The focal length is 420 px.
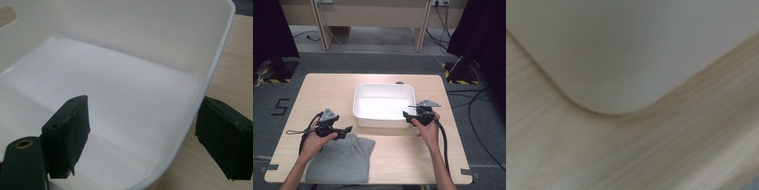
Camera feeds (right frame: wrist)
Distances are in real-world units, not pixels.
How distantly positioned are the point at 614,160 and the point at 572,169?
0.021 metres

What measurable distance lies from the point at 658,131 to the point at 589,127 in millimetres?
35

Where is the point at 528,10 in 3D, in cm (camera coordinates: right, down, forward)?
(-4.8, -3.9, 18.7)

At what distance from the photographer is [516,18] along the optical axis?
204 mm

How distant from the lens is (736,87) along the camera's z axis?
0.236 meters

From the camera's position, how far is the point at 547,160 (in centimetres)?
19.6

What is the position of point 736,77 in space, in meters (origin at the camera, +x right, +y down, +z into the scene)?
(0.058, -0.010, 0.240)

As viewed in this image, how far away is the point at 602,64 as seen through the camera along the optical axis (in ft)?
0.575

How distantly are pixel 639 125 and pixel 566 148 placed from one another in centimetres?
3.9

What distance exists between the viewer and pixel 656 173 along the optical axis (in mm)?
200

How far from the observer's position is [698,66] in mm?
223

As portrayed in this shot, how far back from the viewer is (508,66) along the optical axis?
224 mm

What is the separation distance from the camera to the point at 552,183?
190 mm

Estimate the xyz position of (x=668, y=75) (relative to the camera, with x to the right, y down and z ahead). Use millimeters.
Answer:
(16, -9, 202)

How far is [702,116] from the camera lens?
0.222 metres

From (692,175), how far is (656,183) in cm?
1.8
